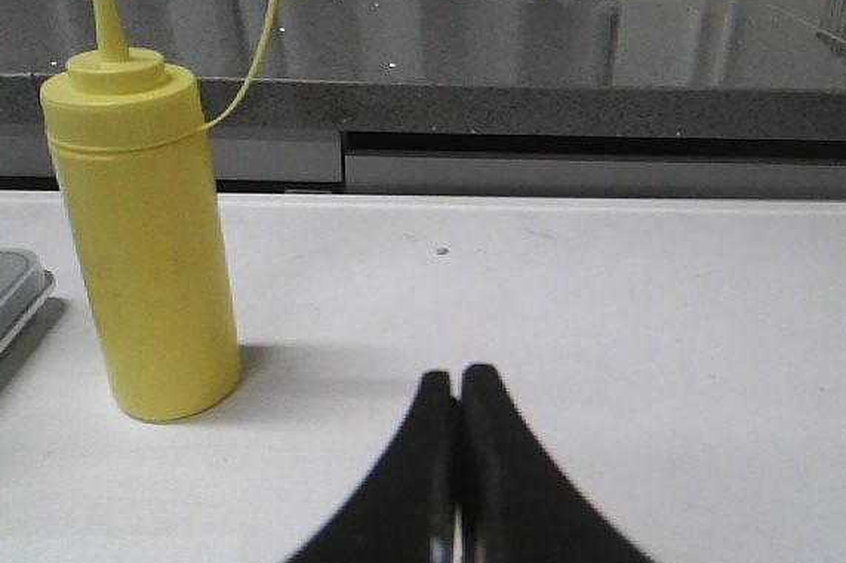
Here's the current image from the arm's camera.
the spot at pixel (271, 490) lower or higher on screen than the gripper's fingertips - lower
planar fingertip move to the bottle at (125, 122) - left 13.6 cm and up 0.7 cm
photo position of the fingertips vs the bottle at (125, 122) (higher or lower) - lower
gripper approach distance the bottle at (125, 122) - 18.7 cm
